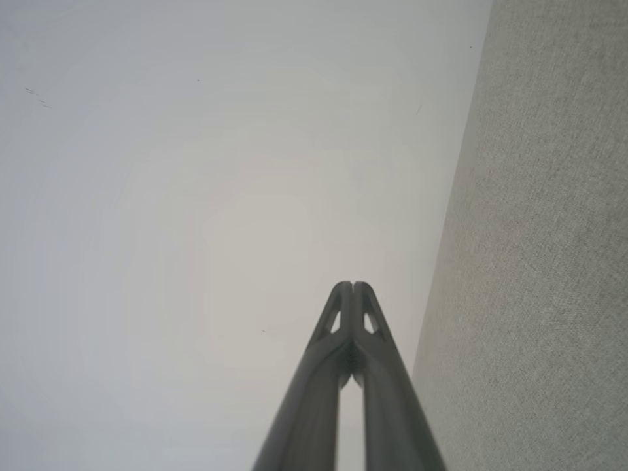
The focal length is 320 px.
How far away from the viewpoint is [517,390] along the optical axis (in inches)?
8.68

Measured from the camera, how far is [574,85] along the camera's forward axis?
162 mm

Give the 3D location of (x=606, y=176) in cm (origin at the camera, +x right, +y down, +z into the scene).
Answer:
(14.3, -2.9, 14.0)

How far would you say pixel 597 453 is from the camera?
0.146m

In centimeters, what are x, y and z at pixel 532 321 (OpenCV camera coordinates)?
(14.8, 5.9, 20.3)

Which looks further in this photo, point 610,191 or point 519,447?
point 519,447

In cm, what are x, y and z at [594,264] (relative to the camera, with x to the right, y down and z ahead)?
(14.3, 1.5, 14.8)

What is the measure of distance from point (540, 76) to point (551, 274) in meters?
0.131

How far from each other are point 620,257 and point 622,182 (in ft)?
0.114

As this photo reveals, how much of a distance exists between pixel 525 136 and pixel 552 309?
0.121 meters

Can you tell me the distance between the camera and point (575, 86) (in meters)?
0.161

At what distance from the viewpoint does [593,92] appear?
14.7 cm

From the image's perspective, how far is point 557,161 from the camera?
0.177 m

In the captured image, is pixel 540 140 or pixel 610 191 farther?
pixel 540 140

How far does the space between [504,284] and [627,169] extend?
0.440 ft

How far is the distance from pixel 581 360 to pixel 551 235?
7.3cm

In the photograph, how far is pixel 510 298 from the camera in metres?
0.231

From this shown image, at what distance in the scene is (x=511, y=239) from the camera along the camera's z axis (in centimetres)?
23.0

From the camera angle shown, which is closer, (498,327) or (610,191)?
(610,191)

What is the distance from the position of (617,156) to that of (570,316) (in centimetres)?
8.9

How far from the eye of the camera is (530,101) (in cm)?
20.8

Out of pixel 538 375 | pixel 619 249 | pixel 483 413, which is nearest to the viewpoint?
pixel 619 249

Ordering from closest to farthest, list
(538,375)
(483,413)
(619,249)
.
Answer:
1. (619,249)
2. (538,375)
3. (483,413)
